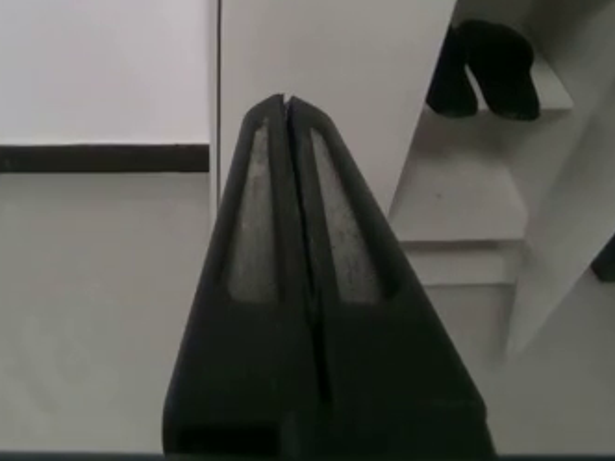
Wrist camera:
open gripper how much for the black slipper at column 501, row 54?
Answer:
about 10.2 cm
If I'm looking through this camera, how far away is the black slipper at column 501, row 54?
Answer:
about 97.7 cm
